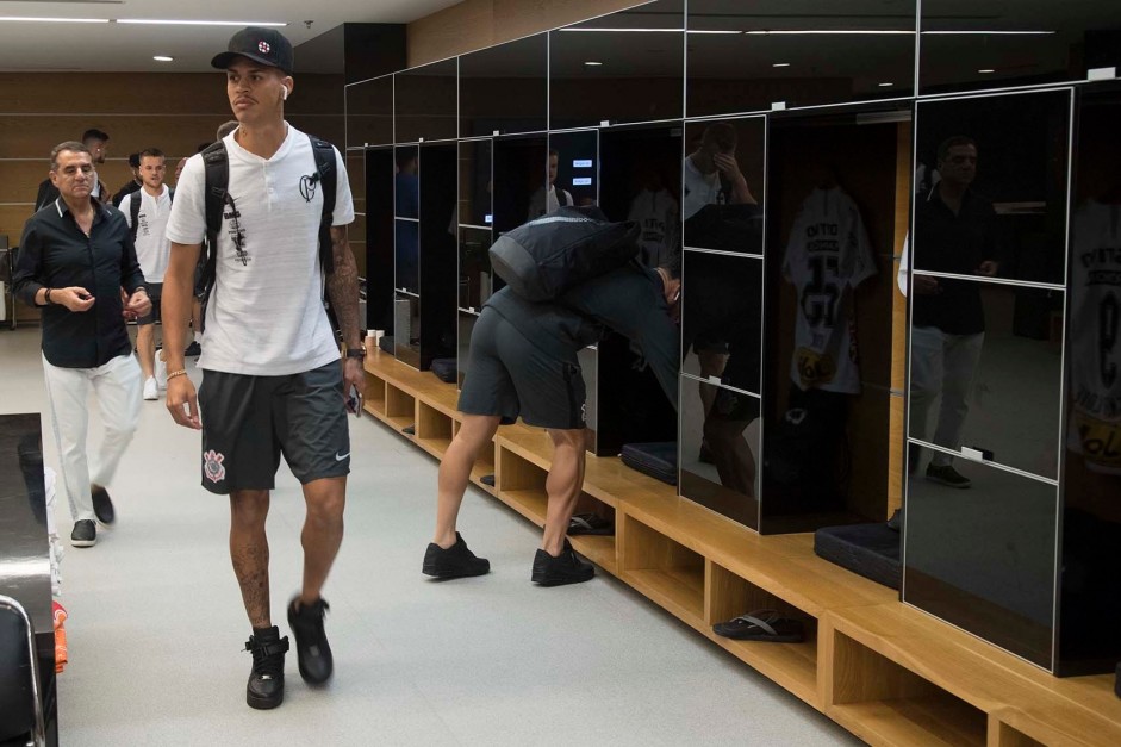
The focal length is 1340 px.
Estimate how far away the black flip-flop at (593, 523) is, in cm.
518.0
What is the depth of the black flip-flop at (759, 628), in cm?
387.7
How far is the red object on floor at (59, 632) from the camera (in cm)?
298.4
